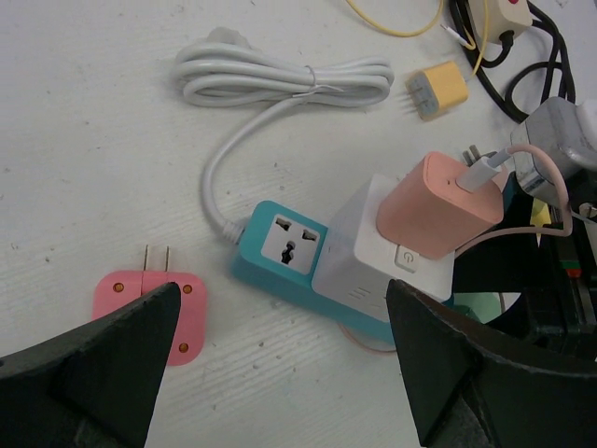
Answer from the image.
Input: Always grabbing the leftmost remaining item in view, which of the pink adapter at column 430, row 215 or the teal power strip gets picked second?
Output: the pink adapter
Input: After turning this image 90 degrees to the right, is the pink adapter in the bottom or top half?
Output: bottom
